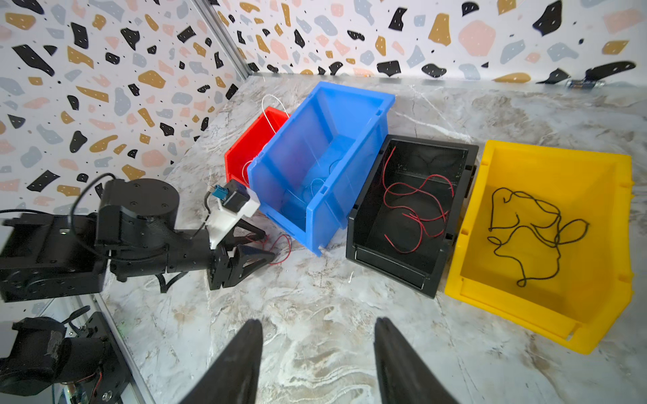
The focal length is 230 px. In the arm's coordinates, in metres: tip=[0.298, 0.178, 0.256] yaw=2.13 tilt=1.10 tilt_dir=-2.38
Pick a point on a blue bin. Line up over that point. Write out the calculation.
Blue bin: pixel (308, 171)
Where the gripper would land: (388, 353)
Gap right in the picture ≈ -0.110 m
Gap up in the picture ≈ 0.292 m
Picture right, in the arm's axes = (cos(yaw), sin(yaw)) = (cos(2.13), sin(2.13)) = (-0.531, 0.848)
Picture up, in the arm's axes = (-sin(yaw), cos(yaw)) = (-0.848, -0.531)
Move = gap right · picture right + gap up · picture up = -0.110 · (-0.531, 0.848) + 0.292 · (-0.848, -0.531) = (-0.189, -0.248) m
Target = tip + move = (0.298, 0.178) + (-0.189, -0.248) = (0.109, -0.070) m
Length of the move = √((-0.189)² + (-0.248)²) = 0.312 m
Already lined up (within 0.02 m)? 0.312 ≥ 0.02, so no
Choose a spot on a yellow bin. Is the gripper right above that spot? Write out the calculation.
Yellow bin: pixel (569, 307)
Where the gripper would land: (388, 353)
Gap right in the picture ≈ 0.190 m
Gap up in the picture ≈ 0.037 m
Picture right, in the arm's axes = (cos(yaw), sin(yaw)) = (cos(2.13), sin(2.13)) = (-0.531, 0.848)
Picture up, in the arm's axes = (-sin(yaw), cos(yaw)) = (-0.848, -0.531)
Move = gap right · picture right + gap up · picture up = 0.190 · (-0.531, 0.848) + 0.037 · (-0.848, -0.531) = (-0.132, 0.141) m
Target = tip + move = (0.298, 0.178) + (-0.132, 0.141) = (0.166, 0.319) m
Length of the move = √((-0.132)² + 0.141²) = 0.193 m
Lined up (within 0.02 m)? 0.193 ≥ 0.02, so no
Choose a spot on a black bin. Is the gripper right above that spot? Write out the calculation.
Black bin: pixel (421, 157)
Where the gripper would land: (388, 353)
Gap right in the picture ≈ 0.090 m
Gap up in the picture ≈ 0.231 m
Picture right, in the arm's axes = (cos(yaw), sin(yaw)) = (cos(2.13), sin(2.13)) = (-0.531, 0.848)
Picture up, in the arm's axes = (-sin(yaw), cos(yaw)) = (-0.848, -0.531)
Move = gap right · picture right + gap up · picture up = 0.090 · (-0.531, 0.848) + 0.231 · (-0.848, -0.531) = (-0.244, -0.046) m
Target = tip + move = (0.298, 0.178) + (-0.244, -0.046) = (0.054, 0.132) m
Length of the move = √((-0.244)² + (-0.046)²) = 0.248 m
Lined up (within 0.02 m)? 0.248 ≥ 0.02, so no
